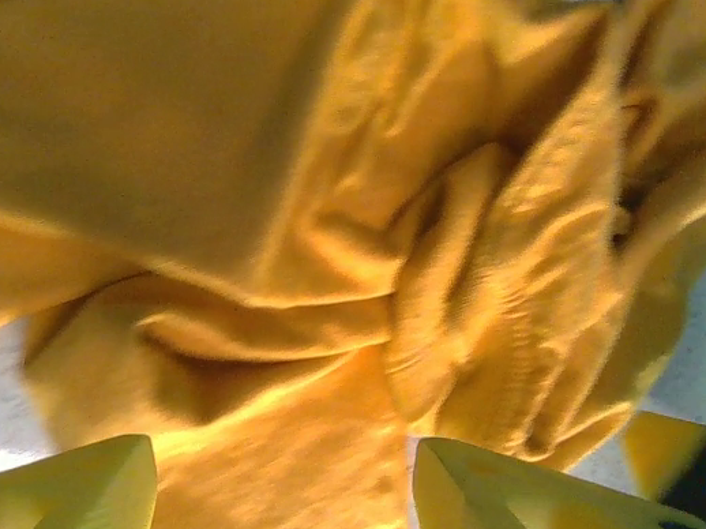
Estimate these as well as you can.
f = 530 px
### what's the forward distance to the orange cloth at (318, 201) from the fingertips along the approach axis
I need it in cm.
Roughly 8.6 cm ahead of the tips.

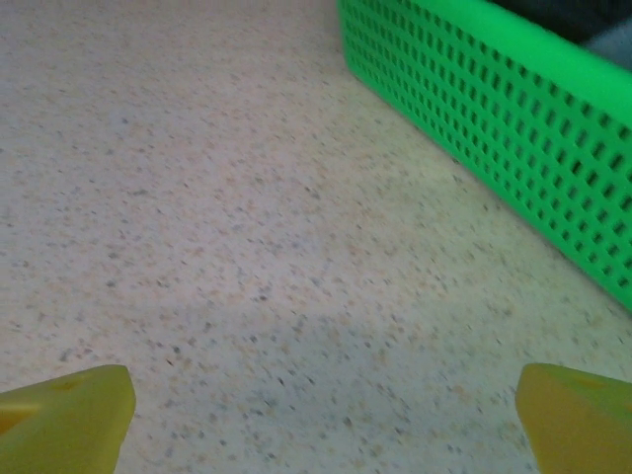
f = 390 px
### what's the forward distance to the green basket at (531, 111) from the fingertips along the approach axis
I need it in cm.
Roughly 9.1 cm ahead of the tips.

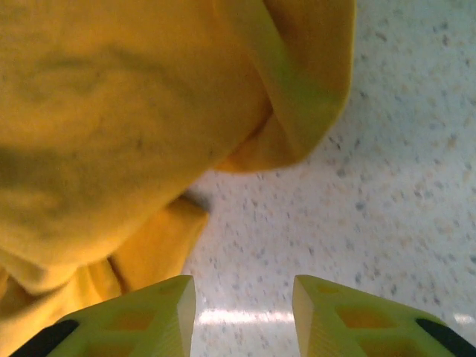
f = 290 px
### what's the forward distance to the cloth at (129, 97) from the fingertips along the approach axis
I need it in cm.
Roughly 6.9 cm ahead of the tips.

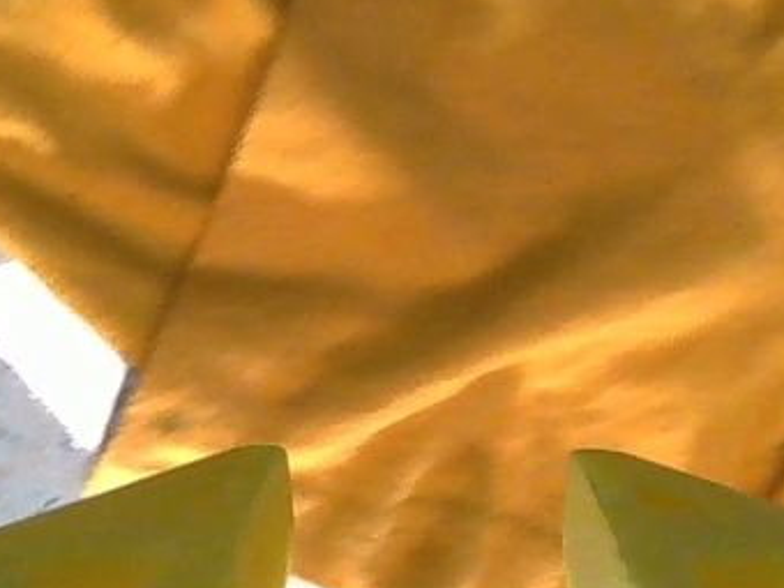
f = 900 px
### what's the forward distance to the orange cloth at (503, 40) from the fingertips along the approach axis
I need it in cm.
Roughly 10.6 cm ahead of the tips.

